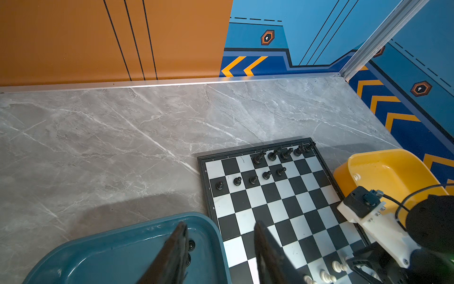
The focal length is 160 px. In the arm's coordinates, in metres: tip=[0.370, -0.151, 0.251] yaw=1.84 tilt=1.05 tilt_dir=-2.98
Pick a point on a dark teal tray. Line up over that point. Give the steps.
Dark teal tray: pixel (112, 256)
Where the gripper would land: (195, 244)
Error right in the image ≈ -0.131 m
Error up in the image ≈ -0.017 m
Image right, in the arm's axes = (cos(yaw), sin(yaw)) = (cos(1.84), sin(1.84)) = (-0.266, 0.964)
Image up, in the arm's axes = (-sin(yaw), cos(yaw)) = (-0.964, -0.266)
Move = error right × image right + error up × image up = -0.131 × (-0.266, 0.964) + (-0.017) × (-0.964, -0.266) = (0.051, -0.122) m
New position = tip + move = (0.370, -0.151) + (0.051, -0.122) = (0.421, -0.273) m
Distance to move = √(0.051² + (-0.122)²) = 0.132 m
Lined up before moving (within 0.02 m)? 0.132 ≥ 0.02, so no
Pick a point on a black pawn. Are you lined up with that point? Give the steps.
Black pawn: pixel (281, 170)
Where the gripper would land: (195, 244)
Error right in the image ≈ 0.176 m
Error up in the image ≈ 0.128 m
Image right, in the arm's axes = (cos(yaw), sin(yaw)) = (cos(1.84), sin(1.84)) = (-0.266, 0.964)
Image up, in the arm's axes = (-sin(yaw), cos(yaw)) = (-0.964, -0.266)
Move = error right × image right + error up × image up = 0.176 × (-0.266, 0.964) + 0.128 × (-0.964, -0.266) = (-0.170, 0.136) m
New position = tip + move = (0.370, -0.151) + (-0.170, 0.136) = (0.200, -0.015) m
Distance to move = √((-0.170)² + 0.136²) = 0.218 m
Lined up (within 0.02 m)? 0.218 ≥ 0.02, so no
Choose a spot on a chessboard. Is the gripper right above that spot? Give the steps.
Chessboard: pixel (294, 200)
Where the gripper would land: (195, 244)
Error right in the image ≈ 0.203 m
Error up in the image ≈ 0.074 m
Image right, in the arm's axes = (cos(yaw), sin(yaw)) = (cos(1.84), sin(1.84)) = (-0.266, 0.964)
Image up, in the arm's axes = (-sin(yaw), cos(yaw)) = (-0.964, -0.266)
Move = error right × image right + error up × image up = 0.203 × (-0.266, 0.964) + 0.074 × (-0.964, -0.266) = (-0.125, 0.176) m
New position = tip + move = (0.370, -0.151) + (-0.125, 0.176) = (0.245, 0.025) m
Distance to move = √((-0.125)² + 0.176²) = 0.216 m
Lined up (within 0.02 m)? 0.216 ≥ 0.02, so no
